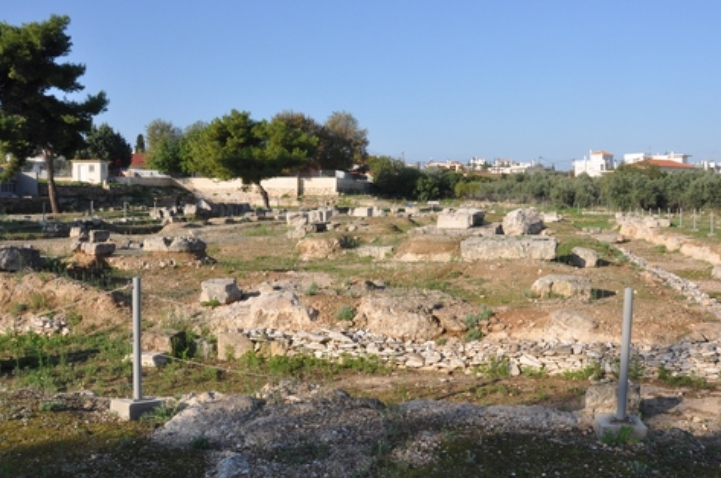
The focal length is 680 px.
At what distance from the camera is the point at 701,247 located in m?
24.7

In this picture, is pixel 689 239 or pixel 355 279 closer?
pixel 355 279

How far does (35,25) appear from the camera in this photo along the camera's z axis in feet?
116

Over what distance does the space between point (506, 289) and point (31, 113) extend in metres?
30.4

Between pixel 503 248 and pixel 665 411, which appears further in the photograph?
pixel 503 248

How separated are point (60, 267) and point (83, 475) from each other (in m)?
12.1

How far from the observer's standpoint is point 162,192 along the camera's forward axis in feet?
196

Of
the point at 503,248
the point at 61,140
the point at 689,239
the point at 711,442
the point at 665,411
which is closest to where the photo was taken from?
the point at 711,442

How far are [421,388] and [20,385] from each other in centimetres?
539

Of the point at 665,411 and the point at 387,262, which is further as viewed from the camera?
the point at 387,262

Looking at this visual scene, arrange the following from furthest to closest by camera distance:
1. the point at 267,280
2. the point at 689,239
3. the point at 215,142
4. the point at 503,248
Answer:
the point at 215,142
the point at 689,239
the point at 503,248
the point at 267,280

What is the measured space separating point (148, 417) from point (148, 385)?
3045mm

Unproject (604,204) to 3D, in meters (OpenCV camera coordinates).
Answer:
(22.41, -3.15, 62.73)

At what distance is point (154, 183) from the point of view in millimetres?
65648

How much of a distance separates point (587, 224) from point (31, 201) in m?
35.1

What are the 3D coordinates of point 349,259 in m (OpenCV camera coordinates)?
(-0.34, 0.66, 22.03)

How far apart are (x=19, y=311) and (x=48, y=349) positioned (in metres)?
1.86

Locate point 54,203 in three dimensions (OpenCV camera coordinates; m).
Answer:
(-17.89, -2.09, 39.85)

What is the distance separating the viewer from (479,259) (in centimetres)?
1908

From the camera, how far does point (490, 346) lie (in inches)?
429

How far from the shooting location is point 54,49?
120 feet

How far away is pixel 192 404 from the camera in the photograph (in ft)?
23.4

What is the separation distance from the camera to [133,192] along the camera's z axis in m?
55.6
